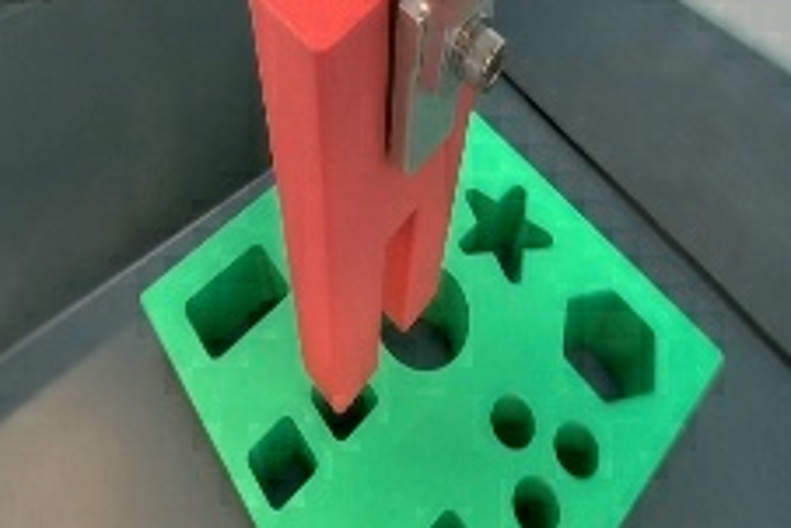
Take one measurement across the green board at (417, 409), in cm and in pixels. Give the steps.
Actual size ≈ 23.8 cm
Edge pixels: (246, 500), (652, 287)
Size in pixels = √((652 − 246)² + (500 − 287)²) = 458 px
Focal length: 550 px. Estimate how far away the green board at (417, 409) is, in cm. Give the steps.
Depth = focal length × actual size ÷ size in pixels = 550 × 23.8 ÷ 458 = 28.6 cm
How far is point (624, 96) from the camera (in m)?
0.404
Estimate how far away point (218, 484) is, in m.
0.310
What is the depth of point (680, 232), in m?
0.377
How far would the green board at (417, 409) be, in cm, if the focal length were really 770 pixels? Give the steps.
Depth = focal length × actual size ÷ size in pixels = 770 × 23.8 ÷ 458 = 40.0 cm
